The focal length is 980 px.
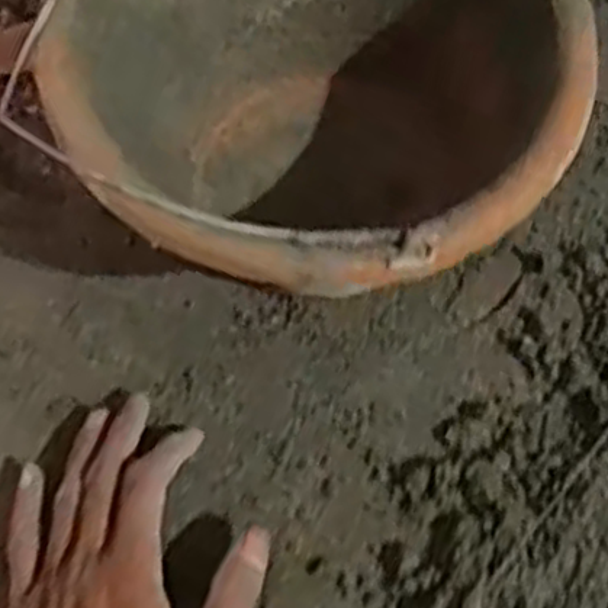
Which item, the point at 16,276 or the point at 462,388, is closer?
the point at 462,388

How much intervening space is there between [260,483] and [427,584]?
0.332 ft

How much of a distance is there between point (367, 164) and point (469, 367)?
0.472 feet

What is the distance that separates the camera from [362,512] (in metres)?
0.512

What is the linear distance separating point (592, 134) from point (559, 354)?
0.523 feet

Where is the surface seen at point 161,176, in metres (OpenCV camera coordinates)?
(-0.080, -0.072, 0.556)

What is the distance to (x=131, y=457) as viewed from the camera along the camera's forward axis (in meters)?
0.500

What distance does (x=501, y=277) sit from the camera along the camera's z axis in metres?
0.571

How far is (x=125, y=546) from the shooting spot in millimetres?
472

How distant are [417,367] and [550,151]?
16.2 centimetres

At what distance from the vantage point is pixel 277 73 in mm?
611

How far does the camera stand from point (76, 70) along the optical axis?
1.548 feet

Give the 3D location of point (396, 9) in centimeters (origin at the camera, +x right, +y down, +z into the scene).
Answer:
(5.4, -17.2, 56.7)

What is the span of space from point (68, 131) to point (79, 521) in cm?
18.8

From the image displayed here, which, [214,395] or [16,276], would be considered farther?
[16,276]

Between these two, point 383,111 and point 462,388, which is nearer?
point 462,388

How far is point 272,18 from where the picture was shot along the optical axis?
0.586 m

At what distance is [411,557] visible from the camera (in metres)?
0.494

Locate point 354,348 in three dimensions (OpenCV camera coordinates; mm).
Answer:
(29, 25, 559)

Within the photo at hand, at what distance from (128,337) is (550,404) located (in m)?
0.241

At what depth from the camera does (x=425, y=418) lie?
534mm
